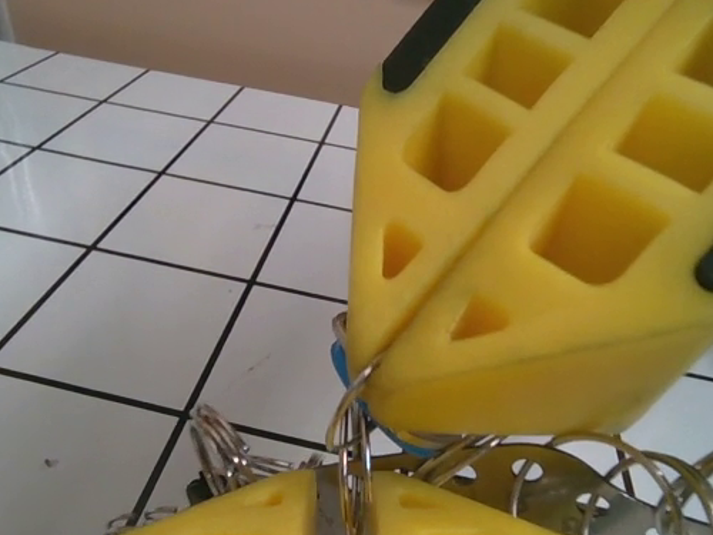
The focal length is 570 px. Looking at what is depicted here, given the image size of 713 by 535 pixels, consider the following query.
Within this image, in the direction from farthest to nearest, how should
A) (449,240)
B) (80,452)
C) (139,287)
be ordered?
(139,287), (80,452), (449,240)

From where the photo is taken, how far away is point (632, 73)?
65 mm

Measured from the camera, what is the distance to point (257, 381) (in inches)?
10.60

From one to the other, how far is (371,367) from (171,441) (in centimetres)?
20.0

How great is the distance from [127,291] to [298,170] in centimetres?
18.3

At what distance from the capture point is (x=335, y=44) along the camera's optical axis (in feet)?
1.93

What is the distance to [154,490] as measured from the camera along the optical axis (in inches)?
8.55

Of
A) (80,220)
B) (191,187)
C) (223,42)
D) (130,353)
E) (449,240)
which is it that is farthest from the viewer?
(223,42)

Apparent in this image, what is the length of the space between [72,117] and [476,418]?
0.49 metres

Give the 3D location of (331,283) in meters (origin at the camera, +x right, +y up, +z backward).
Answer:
(-0.015, -0.010, -0.337)

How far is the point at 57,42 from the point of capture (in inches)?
24.80

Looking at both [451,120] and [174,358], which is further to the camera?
[174,358]

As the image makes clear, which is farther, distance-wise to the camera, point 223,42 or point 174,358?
point 223,42

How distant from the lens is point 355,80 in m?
0.60

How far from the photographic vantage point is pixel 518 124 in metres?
0.07

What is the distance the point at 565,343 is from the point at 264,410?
21.7 cm

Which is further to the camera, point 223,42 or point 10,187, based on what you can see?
point 223,42

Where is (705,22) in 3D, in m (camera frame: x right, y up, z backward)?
(0.038, 0.027, -0.065)

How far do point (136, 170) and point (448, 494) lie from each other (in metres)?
0.39

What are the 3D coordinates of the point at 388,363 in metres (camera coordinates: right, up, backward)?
(0.004, -0.011, -0.063)

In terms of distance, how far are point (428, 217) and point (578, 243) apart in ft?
0.06

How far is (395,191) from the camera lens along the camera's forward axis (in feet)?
0.23

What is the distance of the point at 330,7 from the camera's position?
1.867 ft
